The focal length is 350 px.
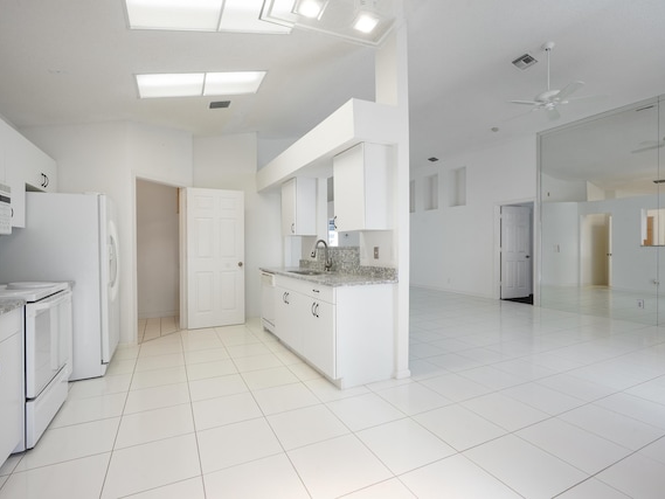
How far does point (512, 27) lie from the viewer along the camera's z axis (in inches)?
131

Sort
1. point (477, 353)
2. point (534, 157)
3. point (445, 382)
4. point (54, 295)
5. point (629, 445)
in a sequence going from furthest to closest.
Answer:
point (534, 157)
point (477, 353)
point (445, 382)
point (54, 295)
point (629, 445)

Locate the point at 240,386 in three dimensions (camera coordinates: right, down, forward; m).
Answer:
(-0.77, 1.14, 2.89)

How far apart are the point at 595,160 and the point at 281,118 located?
5179 millimetres

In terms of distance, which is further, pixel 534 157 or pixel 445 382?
pixel 534 157

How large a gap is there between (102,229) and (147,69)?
1.50m

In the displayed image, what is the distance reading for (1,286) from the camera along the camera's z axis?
2542mm

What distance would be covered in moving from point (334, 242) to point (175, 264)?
2874 mm

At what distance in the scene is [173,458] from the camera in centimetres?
190

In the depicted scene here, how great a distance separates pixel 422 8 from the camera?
9.55 feet

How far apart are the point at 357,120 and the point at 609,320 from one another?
5.17m

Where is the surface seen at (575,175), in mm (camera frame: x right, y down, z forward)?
(4210, -1276, 5975)

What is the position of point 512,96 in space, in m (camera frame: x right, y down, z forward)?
(2.60, -2.21, 4.99)

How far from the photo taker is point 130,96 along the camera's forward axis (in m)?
3.59

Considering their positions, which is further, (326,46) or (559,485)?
(326,46)

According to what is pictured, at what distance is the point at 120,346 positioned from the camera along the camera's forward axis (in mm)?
4083

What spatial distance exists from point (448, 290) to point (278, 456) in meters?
7.15

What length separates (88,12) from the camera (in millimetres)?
2285

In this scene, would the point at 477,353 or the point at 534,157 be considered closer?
the point at 477,353

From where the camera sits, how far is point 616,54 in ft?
12.6

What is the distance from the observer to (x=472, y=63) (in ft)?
13.2

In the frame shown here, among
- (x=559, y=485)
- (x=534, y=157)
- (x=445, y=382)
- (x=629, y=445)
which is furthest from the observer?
(x=534, y=157)

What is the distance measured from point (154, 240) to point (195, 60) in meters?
3.39
